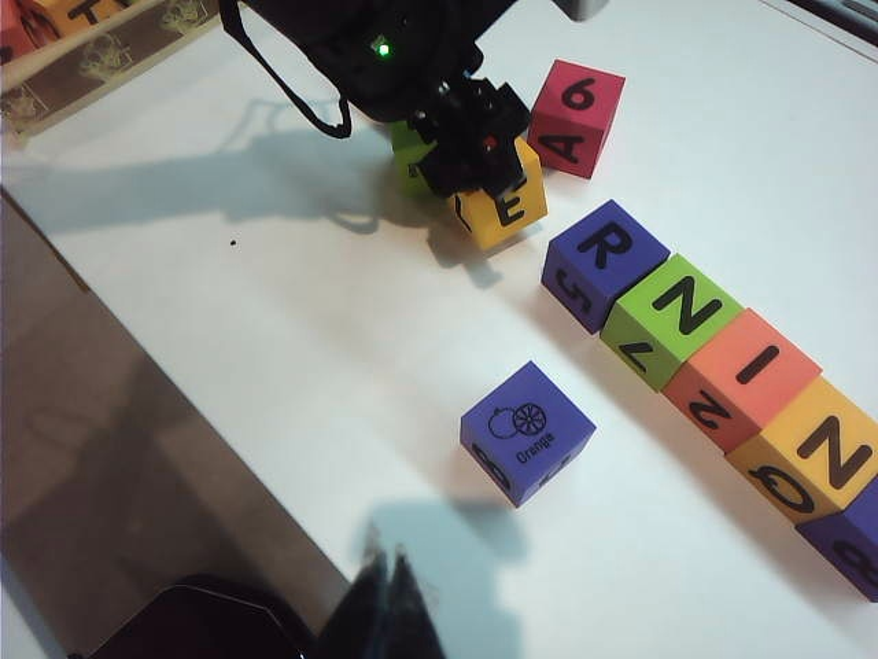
left/right distance from the fingertips to the purple block located at (526, 429)
Report lengths in centimetres.

4.6 centimetres to the right.

how much further does the gripper need to advance to be level with the purple block located at (526, 429)
Report lengths in centimetres.

18.9 centimetres.

